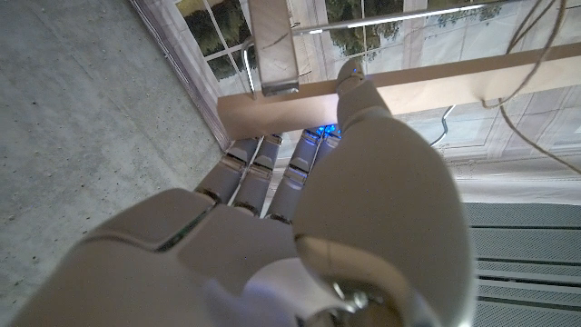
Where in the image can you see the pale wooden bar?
(436, 86)

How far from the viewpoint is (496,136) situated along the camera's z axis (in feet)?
1.764

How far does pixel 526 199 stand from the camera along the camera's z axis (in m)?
0.640

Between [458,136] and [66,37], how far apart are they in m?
0.974

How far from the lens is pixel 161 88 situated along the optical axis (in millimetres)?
635

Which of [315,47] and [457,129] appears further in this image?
[457,129]

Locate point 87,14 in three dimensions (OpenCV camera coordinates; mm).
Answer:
(-481, -337, 470)

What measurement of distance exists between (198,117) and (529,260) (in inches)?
68.83

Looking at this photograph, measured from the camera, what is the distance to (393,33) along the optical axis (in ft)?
1.445

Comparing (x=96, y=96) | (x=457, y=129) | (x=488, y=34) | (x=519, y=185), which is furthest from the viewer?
(x=519, y=185)

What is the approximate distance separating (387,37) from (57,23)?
0.703m

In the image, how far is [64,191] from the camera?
1.395 ft

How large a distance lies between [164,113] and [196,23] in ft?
0.892

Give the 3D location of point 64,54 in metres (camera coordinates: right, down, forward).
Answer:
(-0.491, -0.231, 0.432)

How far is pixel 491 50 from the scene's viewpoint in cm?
42.1

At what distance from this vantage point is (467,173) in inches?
24.16

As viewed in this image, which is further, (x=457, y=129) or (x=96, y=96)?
(x=457, y=129)

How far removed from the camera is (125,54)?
542mm
